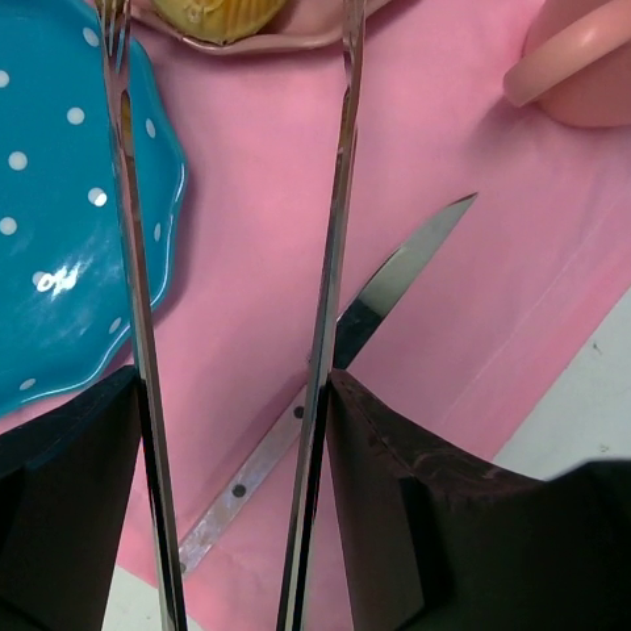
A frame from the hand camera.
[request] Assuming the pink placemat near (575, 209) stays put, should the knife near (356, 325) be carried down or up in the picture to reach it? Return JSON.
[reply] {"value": "up"}
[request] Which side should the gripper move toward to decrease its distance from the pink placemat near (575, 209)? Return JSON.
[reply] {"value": "right"}
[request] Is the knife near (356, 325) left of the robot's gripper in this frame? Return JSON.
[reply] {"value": false}
